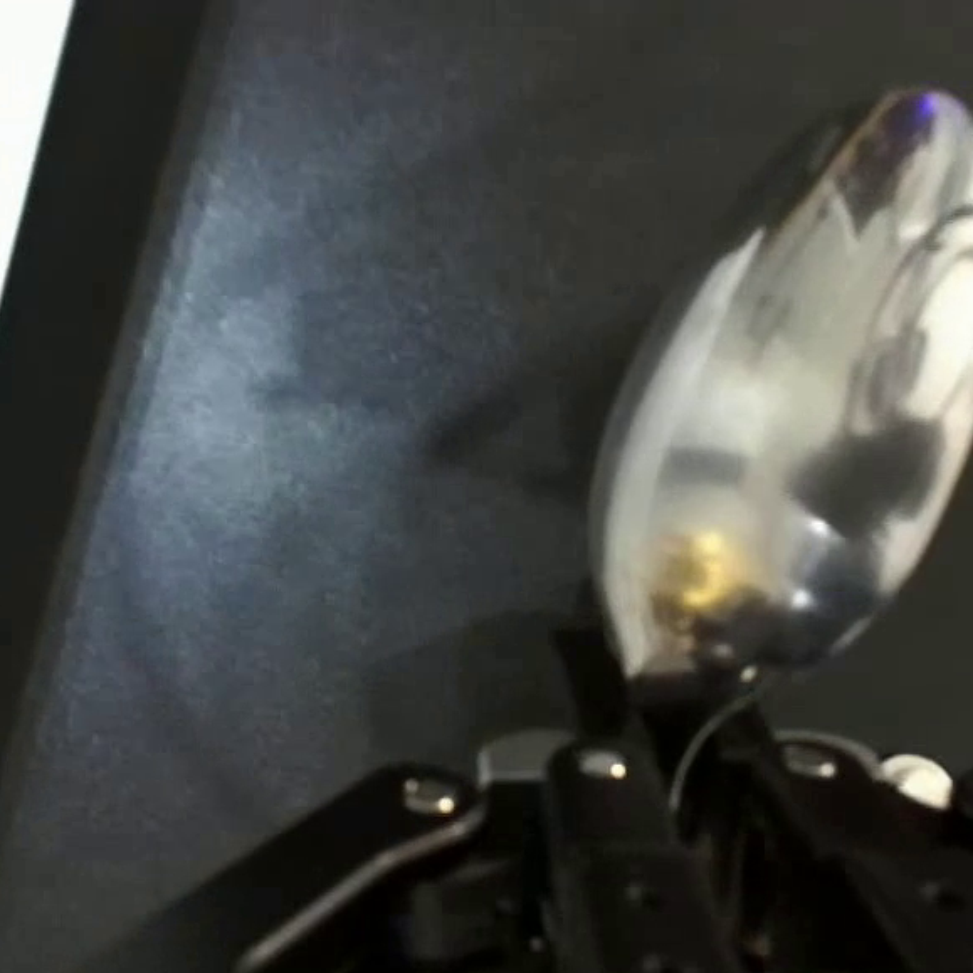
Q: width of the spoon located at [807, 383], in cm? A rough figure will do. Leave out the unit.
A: 4
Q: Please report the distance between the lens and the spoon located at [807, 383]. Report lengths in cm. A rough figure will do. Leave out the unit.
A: 15
